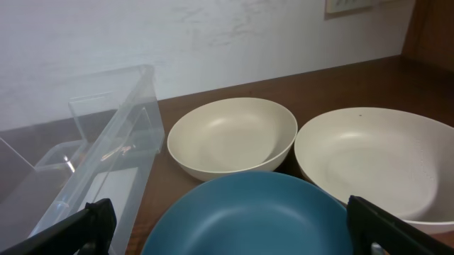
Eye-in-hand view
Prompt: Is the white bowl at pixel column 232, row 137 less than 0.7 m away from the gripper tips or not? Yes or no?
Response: yes

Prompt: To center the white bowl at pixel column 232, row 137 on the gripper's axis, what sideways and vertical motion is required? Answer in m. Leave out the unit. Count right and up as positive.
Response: [+0.011, -0.123]

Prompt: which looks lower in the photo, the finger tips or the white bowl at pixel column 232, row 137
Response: the finger tips

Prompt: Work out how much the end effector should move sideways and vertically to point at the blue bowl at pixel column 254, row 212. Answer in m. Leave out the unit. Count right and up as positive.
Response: [+0.034, -0.136]

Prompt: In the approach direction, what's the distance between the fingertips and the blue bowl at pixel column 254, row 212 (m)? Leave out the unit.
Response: 0.135

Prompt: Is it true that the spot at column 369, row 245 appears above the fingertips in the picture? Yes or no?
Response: no

